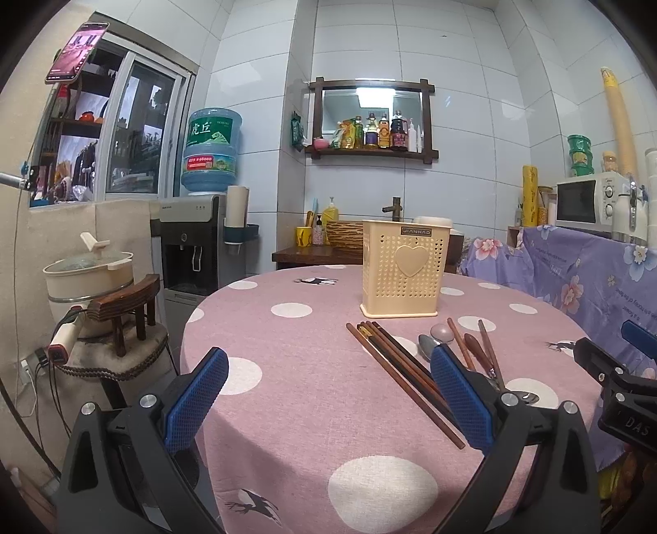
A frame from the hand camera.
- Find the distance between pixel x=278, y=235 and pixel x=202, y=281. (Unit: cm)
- approx. 40.8 centimeters
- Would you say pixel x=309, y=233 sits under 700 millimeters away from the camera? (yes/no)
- no
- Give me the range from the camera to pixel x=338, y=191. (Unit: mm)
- approx. 1423 millimeters
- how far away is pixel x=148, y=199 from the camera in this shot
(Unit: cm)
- approx. 90.0 centimeters
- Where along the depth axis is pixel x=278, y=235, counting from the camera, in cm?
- approx. 115.2 centimeters
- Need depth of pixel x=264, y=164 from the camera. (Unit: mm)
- approx. 1073 millimeters
